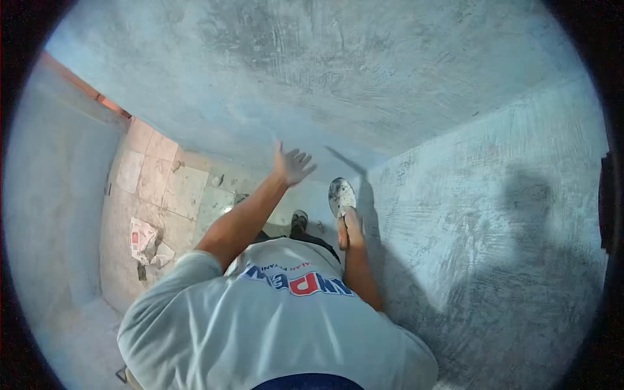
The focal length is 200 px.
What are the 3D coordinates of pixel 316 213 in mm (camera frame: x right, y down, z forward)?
(43, 78, 1416)

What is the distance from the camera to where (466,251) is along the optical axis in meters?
0.26

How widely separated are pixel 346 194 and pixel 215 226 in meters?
0.45

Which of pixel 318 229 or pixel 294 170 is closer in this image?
pixel 294 170

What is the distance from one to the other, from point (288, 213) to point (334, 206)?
742mm

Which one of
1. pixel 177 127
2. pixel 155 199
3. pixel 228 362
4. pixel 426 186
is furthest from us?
pixel 155 199

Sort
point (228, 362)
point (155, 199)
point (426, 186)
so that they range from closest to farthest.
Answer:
point (228, 362) → point (426, 186) → point (155, 199)

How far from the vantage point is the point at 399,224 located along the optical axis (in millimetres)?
523

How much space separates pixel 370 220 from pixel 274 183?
1.417 feet

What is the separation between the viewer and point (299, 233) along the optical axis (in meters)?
1.38

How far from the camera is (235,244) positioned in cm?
38.3

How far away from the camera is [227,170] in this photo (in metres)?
1.37

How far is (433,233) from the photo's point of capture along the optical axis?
1.215 ft

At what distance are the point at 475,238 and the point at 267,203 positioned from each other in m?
0.43

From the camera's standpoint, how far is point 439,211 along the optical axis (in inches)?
14.39

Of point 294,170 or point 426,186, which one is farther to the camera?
point 294,170

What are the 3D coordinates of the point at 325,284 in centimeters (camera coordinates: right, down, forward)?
(2.4, 13.2, 30.3)

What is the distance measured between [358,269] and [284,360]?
40.2cm

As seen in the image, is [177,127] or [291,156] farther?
[177,127]

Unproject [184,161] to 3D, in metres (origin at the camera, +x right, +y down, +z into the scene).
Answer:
(-0.982, -0.328, 1.318)

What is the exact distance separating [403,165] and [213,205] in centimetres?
128.8

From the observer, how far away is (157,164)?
4.107 ft

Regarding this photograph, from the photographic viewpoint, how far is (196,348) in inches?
5.16
